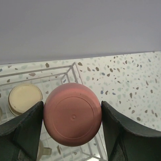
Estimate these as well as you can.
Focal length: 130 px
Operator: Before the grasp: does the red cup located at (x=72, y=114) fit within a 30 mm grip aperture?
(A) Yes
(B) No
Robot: (B) No
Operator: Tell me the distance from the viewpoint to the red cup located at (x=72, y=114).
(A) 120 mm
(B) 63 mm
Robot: (A) 120 mm
